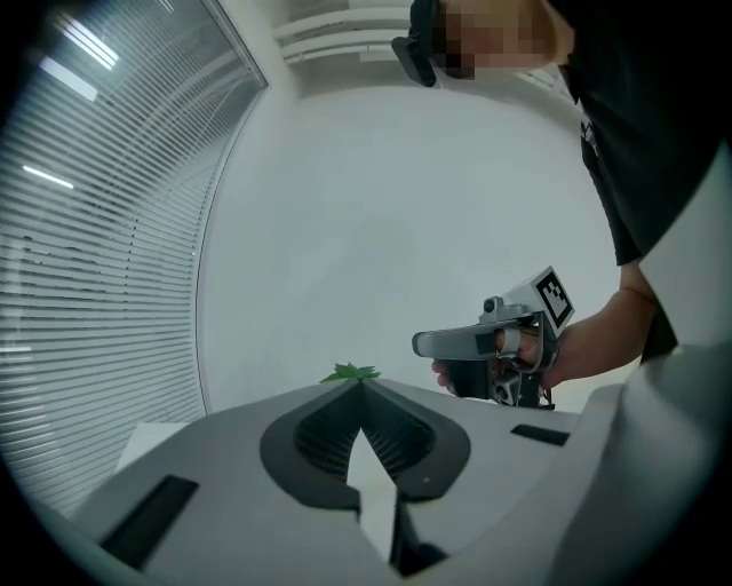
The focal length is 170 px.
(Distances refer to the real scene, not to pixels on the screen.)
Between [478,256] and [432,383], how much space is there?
1.979ft

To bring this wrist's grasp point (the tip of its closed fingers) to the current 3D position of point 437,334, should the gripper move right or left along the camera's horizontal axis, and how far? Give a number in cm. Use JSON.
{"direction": "right", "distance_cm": 6.0}

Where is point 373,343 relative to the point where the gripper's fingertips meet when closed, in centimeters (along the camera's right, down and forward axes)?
(3.2, 17.4, 61.7)

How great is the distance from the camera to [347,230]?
0.766 metres

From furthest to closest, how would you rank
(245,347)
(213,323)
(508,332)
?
(245,347), (213,323), (508,332)

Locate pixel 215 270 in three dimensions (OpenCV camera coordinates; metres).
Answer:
(-0.592, -0.083, 0.562)

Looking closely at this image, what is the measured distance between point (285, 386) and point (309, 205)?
0.930 meters

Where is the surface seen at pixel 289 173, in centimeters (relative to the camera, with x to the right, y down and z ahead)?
(-41.8, -66.7, 81.9)

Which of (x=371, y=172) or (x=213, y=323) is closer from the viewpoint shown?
(x=213, y=323)

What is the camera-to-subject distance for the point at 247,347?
0.724 m

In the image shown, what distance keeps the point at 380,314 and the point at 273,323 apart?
1.718 ft

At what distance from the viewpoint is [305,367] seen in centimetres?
76.2

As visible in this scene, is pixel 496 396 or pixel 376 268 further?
pixel 376 268

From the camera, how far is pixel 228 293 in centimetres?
62.3

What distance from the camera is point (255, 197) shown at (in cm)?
72.2

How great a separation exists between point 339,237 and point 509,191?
3.071 ft

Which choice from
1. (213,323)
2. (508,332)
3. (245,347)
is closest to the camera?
(508,332)

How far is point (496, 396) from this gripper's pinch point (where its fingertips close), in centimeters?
17.5

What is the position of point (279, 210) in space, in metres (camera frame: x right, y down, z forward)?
(-0.449, -0.433, 0.814)

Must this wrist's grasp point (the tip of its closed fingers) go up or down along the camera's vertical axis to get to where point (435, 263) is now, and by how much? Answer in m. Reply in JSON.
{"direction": "up", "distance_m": 0.174}

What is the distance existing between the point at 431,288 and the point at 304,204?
29.02 inches

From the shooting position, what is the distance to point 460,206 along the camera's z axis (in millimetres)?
709

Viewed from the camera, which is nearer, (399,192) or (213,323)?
(213,323)

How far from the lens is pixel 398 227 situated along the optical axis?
0.739m

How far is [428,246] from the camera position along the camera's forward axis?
720mm

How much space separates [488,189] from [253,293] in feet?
4.262

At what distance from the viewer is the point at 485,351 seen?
135mm
